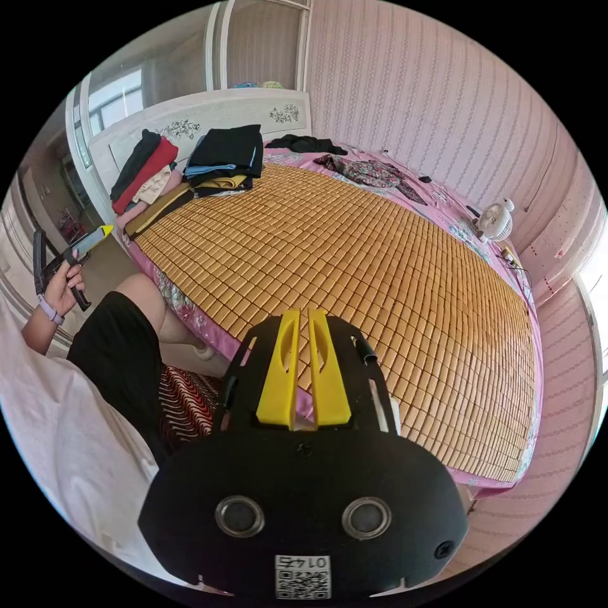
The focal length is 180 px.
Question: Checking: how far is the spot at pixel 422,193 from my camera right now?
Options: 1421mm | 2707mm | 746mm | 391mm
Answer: 746mm

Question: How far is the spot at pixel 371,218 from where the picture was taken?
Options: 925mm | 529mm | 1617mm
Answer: 529mm

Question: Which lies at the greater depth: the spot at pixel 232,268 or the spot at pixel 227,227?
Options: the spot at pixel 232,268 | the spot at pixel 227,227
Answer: the spot at pixel 227,227

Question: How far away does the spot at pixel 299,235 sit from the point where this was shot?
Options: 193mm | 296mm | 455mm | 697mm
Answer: 455mm

